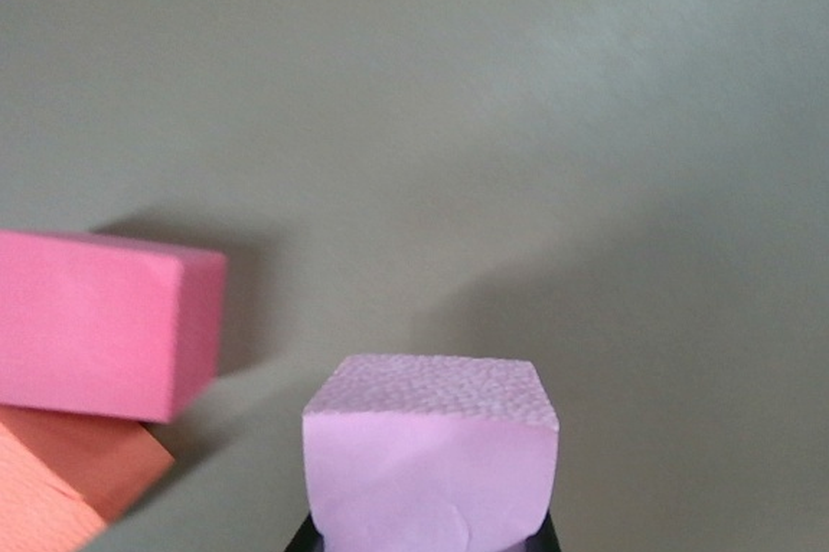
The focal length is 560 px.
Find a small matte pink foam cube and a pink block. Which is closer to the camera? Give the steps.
Small matte pink foam cube: at (110, 322), depth ≈ 19.3 cm
Pink block: at (430, 451), depth ≈ 12.9 cm
Comparison: 12.9 < 19.3
Closer to the camera: pink block
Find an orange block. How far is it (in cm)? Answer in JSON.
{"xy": [72, 467], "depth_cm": 20.8}
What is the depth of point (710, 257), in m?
0.280
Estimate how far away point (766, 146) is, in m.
0.274
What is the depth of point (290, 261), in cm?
25.3
